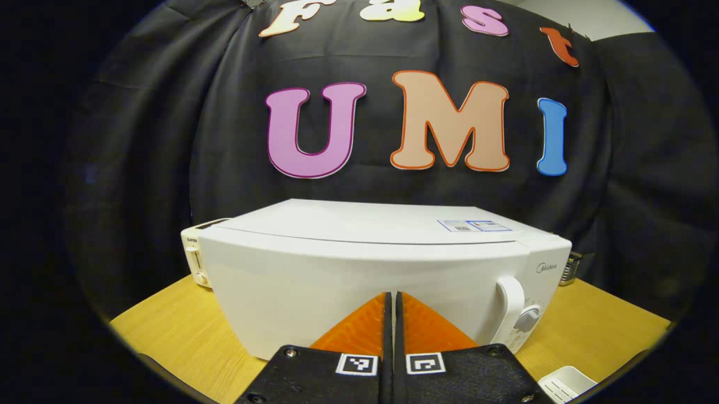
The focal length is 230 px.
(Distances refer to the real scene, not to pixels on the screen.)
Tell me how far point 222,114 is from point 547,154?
105.9cm

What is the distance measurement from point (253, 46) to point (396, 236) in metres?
0.899

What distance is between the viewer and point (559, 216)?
51.6 centimetres

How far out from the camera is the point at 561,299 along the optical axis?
32.8 centimetres

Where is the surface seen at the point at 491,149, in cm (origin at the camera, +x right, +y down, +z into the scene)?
(34.8, -16.0, 50.7)

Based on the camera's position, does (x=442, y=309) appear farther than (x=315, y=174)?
No

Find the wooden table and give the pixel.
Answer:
(167, 330)

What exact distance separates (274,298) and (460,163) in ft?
1.733

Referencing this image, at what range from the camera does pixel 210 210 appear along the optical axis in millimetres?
615

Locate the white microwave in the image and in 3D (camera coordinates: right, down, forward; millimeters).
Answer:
[362, 275], at (1, 64, 164)

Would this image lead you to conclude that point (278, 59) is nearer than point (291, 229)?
No

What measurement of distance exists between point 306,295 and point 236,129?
0.650 m

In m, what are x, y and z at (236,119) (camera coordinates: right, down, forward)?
(-0.405, -0.292, 0.597)

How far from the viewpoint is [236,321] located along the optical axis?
192 millimetres

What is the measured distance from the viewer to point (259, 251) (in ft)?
0.559

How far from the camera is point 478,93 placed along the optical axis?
0.484 meters

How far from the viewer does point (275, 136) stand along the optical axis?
58.2cm

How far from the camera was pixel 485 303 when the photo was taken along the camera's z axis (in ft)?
0.539
